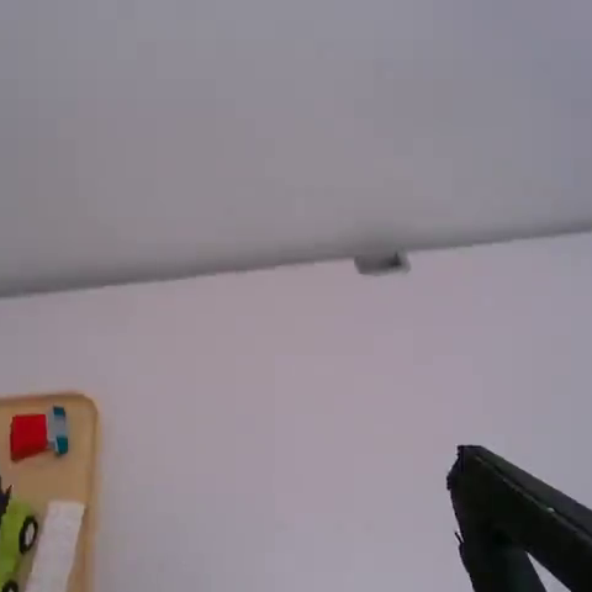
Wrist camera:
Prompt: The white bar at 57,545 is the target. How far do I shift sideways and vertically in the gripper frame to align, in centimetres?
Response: Left: 14.0 centimetres, down: 28.3 centimetres.

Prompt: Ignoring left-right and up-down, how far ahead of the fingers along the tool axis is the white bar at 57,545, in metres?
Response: About 0.195 metres.

